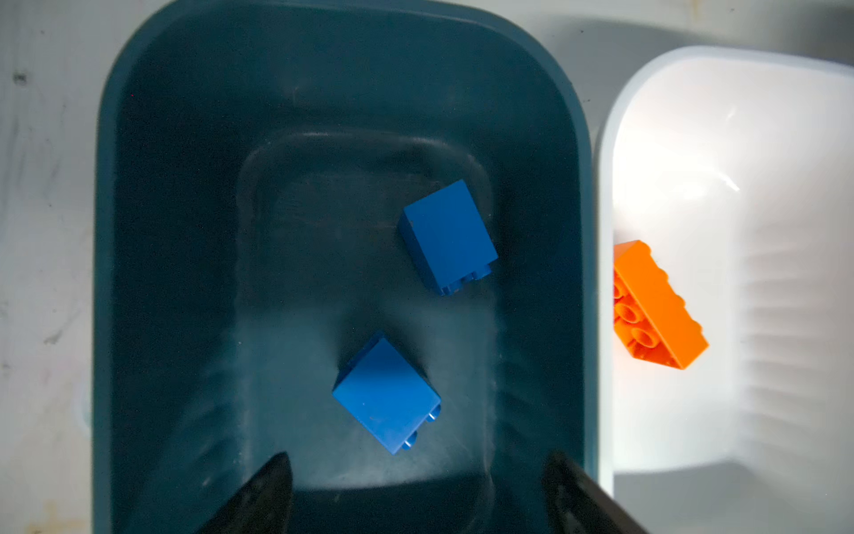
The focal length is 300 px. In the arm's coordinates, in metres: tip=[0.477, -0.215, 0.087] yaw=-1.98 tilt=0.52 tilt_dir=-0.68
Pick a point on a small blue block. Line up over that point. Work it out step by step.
Small blue block: at (380, 390)
Spot straight below the gripper: (399, 417)
Error right in the image ≈ -0.008 m
Error up in the image ≈ 0.012 m
Image right, in the arm's axes = (cos(yaw), sin(yaw)) = (cos(-1.98), sin(-1.98)) = (-0.398, -0.917)
Image up, in the arm's axes = (-sin(yaw), cos(yaw)) = (0.917, -0.398)
Move = error right × image right + error up × image up = -0.008 × (-0.398, -0.917) + 0.012 × (0.917, -0.398) = (0.014, 0.003) m
Target = tip + move = (0.477, -0.215) + (0.014, 0.003) = (0.491, -0.212) m
Length of the move = √(0.014² + 0.003²) = 0.014 m
Lined up before moving (within 0.02 m)? 0.014 < 0.02, so yes
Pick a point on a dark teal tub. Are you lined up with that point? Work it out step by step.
Dark teal tub: at (289, 117)
Spot straight below the gripper: (399, 417)
Error right in the image ≈ -0.052 m
Error up in the image ≈ 0.131 m
Image right, in the arm's axes = (cos(yaw), sin(yaw)) = (cos(-1.98), sin(-1.98)) = (-0.398, -0.917)
Image up, in the arm's axes = (-sin(yaw), cos(yaw)) = (0.917, -0.398)
Move = error right × image right + error up × image up = -0.052 × (-0.398, -0.917) + 0.131 × (0.917, -0.398) = (0.141, -0.004) m
Target = tip + move = (0.477, -0.215) + (0.141, -0.004) = (0.618, -0.219) m
Length of the move = √(0.141² + (-0.004)²) = 0.141 m
Lined up (within 0.02 m)? 0.141 ≥ 0.02, so no
